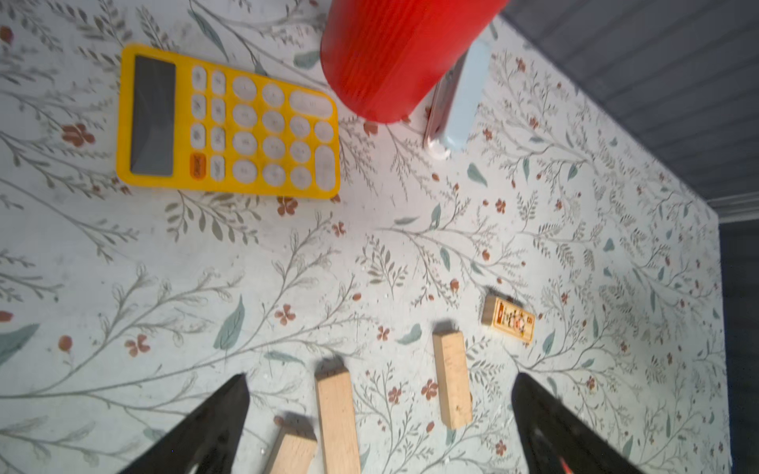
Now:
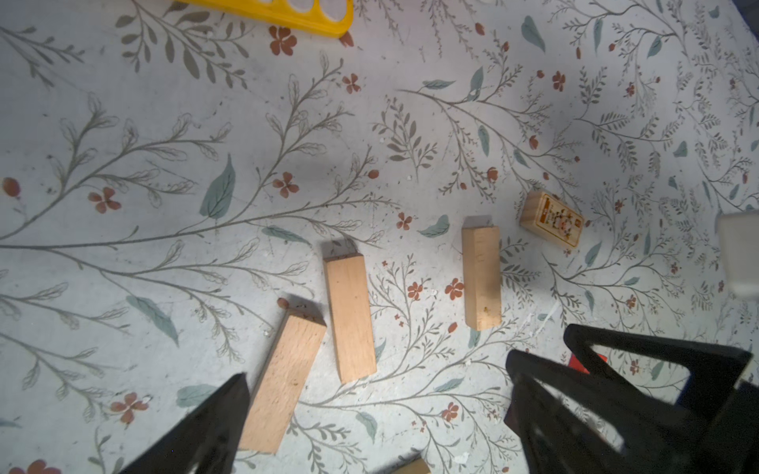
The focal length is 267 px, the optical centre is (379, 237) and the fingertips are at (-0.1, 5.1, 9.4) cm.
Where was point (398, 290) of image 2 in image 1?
[380, 396]
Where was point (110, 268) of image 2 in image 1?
[133, 404]
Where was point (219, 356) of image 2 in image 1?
out of view
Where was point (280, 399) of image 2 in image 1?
out of view
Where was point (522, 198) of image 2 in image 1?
[481, 302]
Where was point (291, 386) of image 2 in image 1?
out of view
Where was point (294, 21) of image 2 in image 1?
[296, 194]
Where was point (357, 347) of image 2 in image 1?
[344, 459]
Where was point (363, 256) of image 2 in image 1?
[348, 369]
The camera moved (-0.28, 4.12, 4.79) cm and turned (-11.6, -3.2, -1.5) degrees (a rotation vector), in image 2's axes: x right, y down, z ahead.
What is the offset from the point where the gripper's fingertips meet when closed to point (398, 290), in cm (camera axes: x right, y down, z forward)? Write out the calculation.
In image 1: (380, 396)
Lens distortion: small, but non-square pixels can throw off triangulation
Depth ≈ 19.7 cm
Right of the camera ≈ 1.4 cm
Down from the camera ≈ 3.6 cm
From the fingertips = (right, down, depth) − fingertips = (1.4, 3.6, 19.7) − (-0.1, 5.1, 9.4) = (1.5, -1.5, 10.3) cm
Between the fingers? no
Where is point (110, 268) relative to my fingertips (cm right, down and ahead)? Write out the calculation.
In image 1: (133, 404)
Lens distortion: small
Without the rotation = (133, 404) rotated by (11.6, 3.2, 1.5) degrees = (177, 326)
Disparity in x = 177 − 110 = 67 px
Pixels from centre = 177 − 379 = -202 px
Depth = (focal length × move right − pixels from centre × move ahead) / disparity = (267 × (-0.28) − (-202) × 4.79) / 67 = (-74.76 − (-967.58)) / 67 = 892.82 / 67 = 13.3 cm
Right of the camera ≈ -13.5 cm
Down from the camera ≈ 1.4 cm
From the fingertips = (right, down, depth) − fingertips = (-13.5, 1.4, 13.3) − (-0.1, 5.1, 9.4) = (-13.4, -3.7, 3.9) cm
Between the fingers? no
